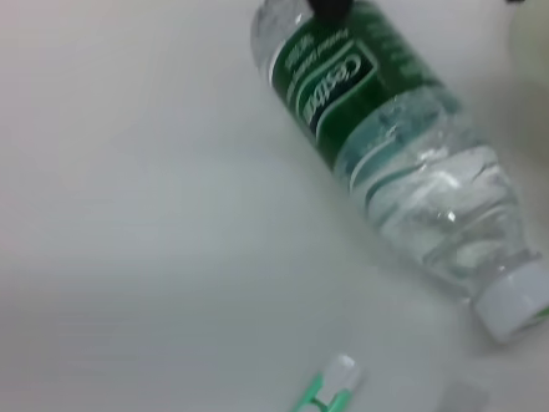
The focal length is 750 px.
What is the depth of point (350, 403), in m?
0.30
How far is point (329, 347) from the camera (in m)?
0.31
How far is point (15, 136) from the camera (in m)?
0.36
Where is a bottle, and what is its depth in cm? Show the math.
Position in the image: (387, 127)
Endpoints: (351, 195), (464, 114)
Size in pixels = √((464 - 351)² + (195 - 114)²) = 139 px
Real size ≈ 5.4 cm
Depth = focal length · real size / size in pixels = 750 · 5.4 / 139 = 29.1 cm
